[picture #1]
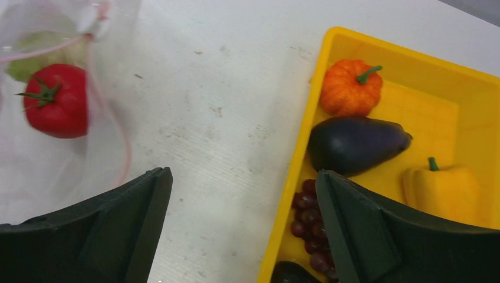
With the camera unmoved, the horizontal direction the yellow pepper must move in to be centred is left.
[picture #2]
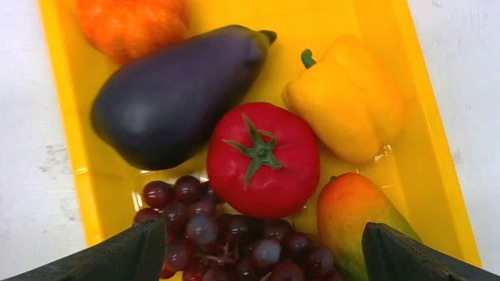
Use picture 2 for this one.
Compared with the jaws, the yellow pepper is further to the right in the image.
